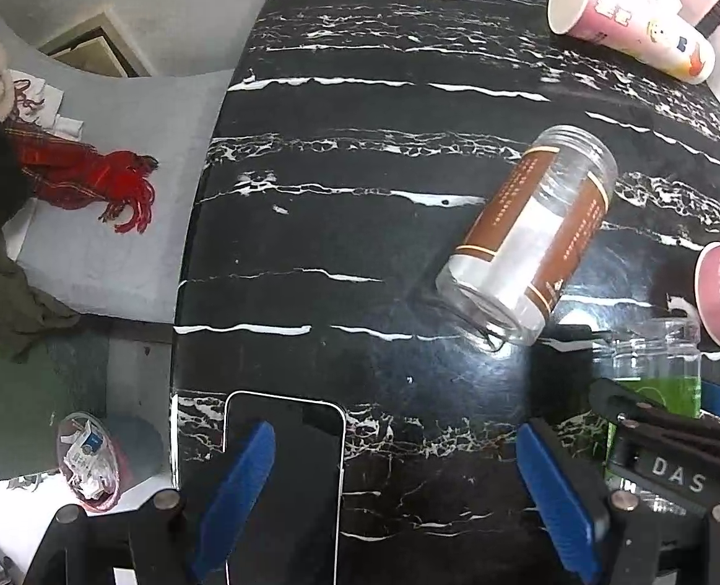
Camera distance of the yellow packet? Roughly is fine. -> I can't see the yellow packet here.
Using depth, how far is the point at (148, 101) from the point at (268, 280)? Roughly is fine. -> The distance from the point at (148, 101) to the point at (268, 280) is 665 mm.
